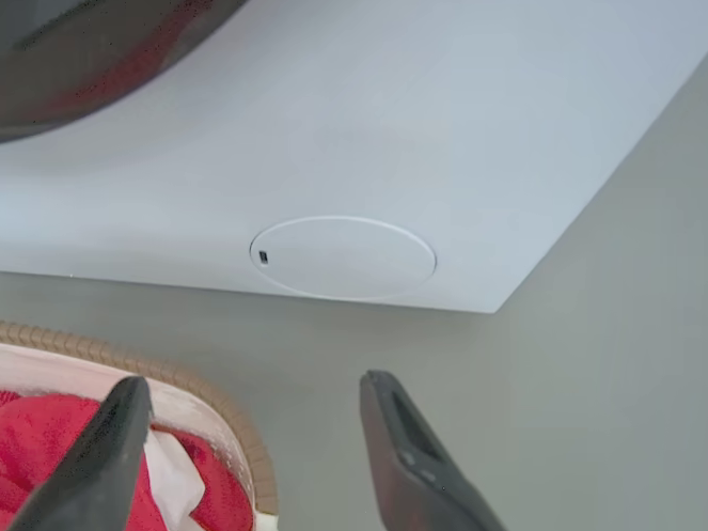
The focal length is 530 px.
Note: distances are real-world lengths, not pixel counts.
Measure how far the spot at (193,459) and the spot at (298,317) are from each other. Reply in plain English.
distance from the spot at (193,459) to the spot at (298,317) is roughly 15.7 cm
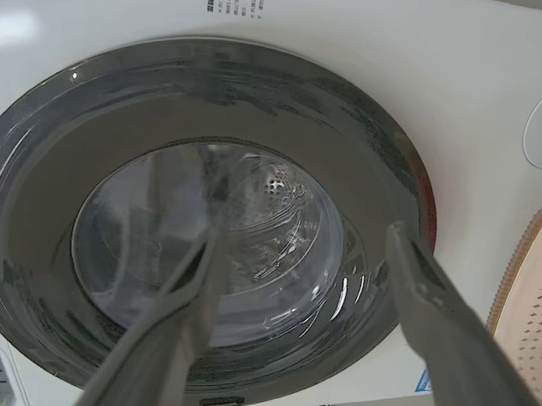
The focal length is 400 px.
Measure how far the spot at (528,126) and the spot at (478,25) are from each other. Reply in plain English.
distance from the spot at (528,126) to the spot at (478,25) is roughly 12.9 cm
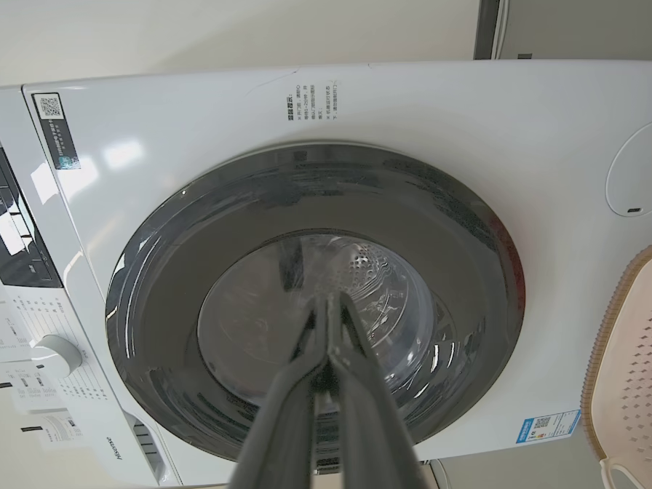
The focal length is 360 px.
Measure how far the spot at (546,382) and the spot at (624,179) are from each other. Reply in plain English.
distance from the spot at (546,382) to the spot at (624,179) is roughly 31.3 cm
